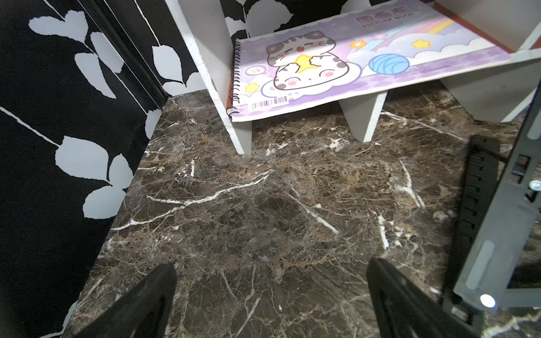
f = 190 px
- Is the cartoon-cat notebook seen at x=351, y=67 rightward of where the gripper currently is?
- yes
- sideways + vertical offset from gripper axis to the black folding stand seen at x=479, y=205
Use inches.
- 9.8 inches right; 2.0 inches down
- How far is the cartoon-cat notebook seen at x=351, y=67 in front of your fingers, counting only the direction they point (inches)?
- 7.1 inches
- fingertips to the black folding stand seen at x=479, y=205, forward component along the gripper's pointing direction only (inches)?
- 4.5 inches
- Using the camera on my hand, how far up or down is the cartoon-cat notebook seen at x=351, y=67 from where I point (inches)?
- 3.3 inches up
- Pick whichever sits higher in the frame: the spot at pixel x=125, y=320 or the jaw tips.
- the jaw tips
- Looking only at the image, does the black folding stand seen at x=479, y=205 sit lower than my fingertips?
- no
